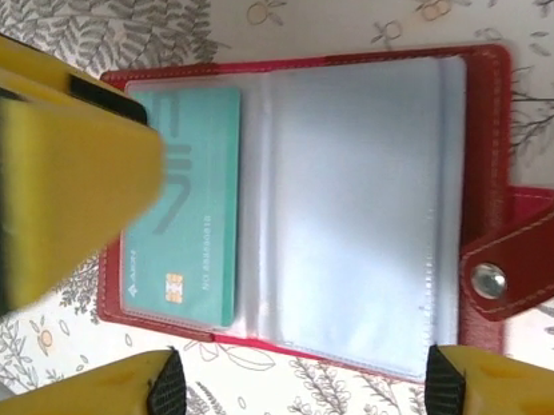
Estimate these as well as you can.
Compare the depth of the teal credit card near (x=183, y=202) and the point at (x=491, y=366). Which is farther?
Answer: The teal credit card near (x=183, y=202)
distance camera the point at (x=28, y=35)
Round it.
Answer: Approximately 25 cm
When you look at this picture and think about how far things are from the camera, which would you say is nearer, the point at (x=47, y=143) or the point at (x=505, y=42)?
Answer: The point at (x=47, y=143)
9 cm: is the point at (x=525, y=24) farther than that from the camera? Write 1 for yes and 0 for no.
Answer: 1
the depth at the point at (x=207, y=407)? Round it.
Answer: Approximately 21 cm
What is the depth value of the point at (x=78, y=126)? Round it.
Answer: Approximately 9 cm
